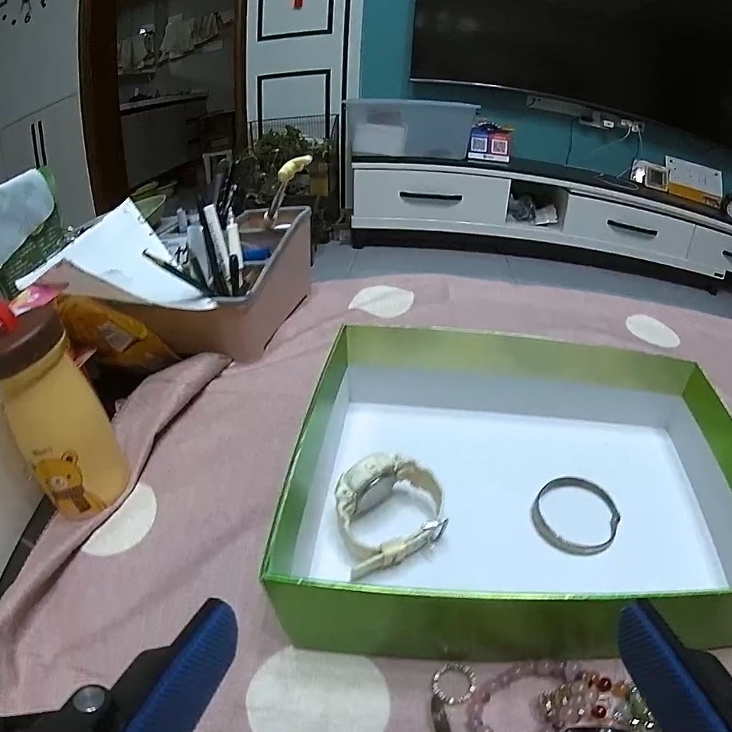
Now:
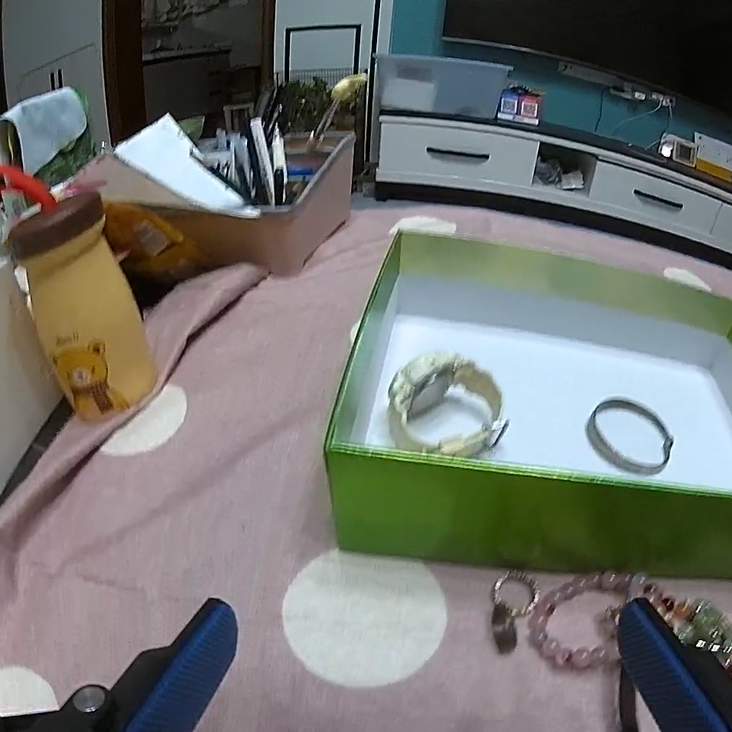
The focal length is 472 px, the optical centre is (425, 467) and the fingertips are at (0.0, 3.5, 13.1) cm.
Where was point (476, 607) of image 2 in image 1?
[417, 697]
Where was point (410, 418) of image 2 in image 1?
[355, 519]
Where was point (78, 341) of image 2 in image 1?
[52, 452]
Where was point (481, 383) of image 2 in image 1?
[424, 479]
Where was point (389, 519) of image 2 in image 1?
[331, 628]
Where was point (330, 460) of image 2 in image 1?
[270, 587]
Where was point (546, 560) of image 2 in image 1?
[483, 652]
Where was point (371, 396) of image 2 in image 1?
[321, 493]
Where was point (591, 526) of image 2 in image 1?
[526, 621]
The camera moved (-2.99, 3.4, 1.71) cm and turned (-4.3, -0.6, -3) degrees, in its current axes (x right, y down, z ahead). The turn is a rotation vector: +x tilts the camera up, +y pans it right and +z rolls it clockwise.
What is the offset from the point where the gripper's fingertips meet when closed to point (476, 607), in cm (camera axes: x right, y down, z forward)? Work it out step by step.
In image 1: (417, 697)
Lens distortion: large, but it mostly cancels out here
Without the rotation = (417, 697) rotated by (4.3, 0.6, 3) degrees = (411, 654)
Parallax in x = 411 − 476 = -65 px
Pixels from centre = 411 − 425 = -14 px
Depth = (focal length × move right − pixels from centre × move ahead) / parallax = (472 × (-2.99) − (-14) × 1.71) / (-65) = (-1411.28 − (-23.94)) / (-65) = -1387.34 / (-65) = 21.3 cm
Right of the camera ≈ 2.4 cm
Down from the camera ≈ 6.6 cm
From the fingertips = (right, down, depth) − fingertips = (2.4, 6.6, 21.3) − (0.0, 3.5, 13.1) = (2.4, 3.1, 8.2) cm
Between the fingers? no
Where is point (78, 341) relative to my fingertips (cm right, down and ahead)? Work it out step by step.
In image 1: (52, 452)
Lens distortion: too large to triangulate
Depth by eye ≈ 21.0 cm
Right of the camera ≈ -20.0 cm
Down from the camera ≈ -7.3 cm
From the fingertips = (right, down, depth) − fingertips = (-20.0, -7.3, 21.0) − (0.0, 3.5, 13.1) = (-20.0, -10.8, 7.9) cm
Between the fingers? no
